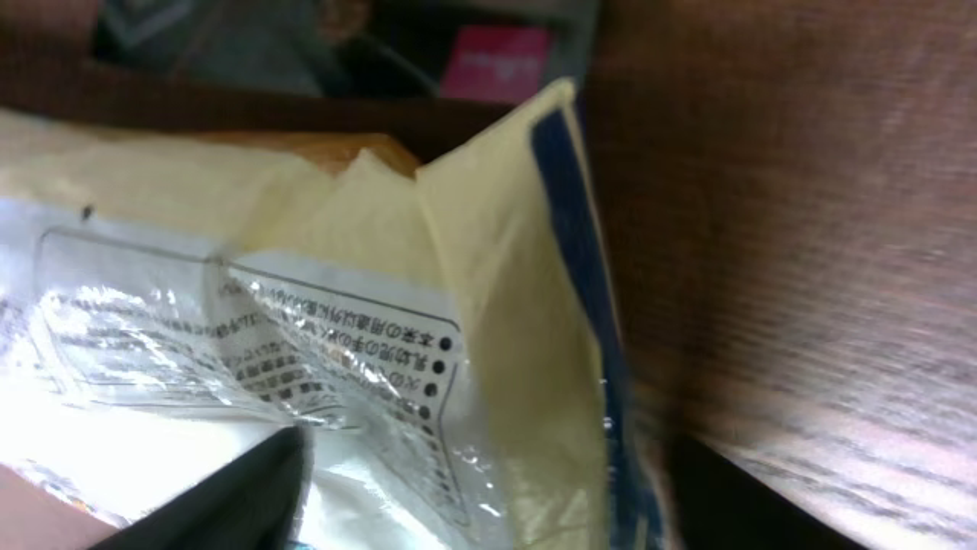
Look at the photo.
Expressed in the hand's own frame, the displacement to the packet at 249,295 is 4cm left, 4cm up and 0cm back.
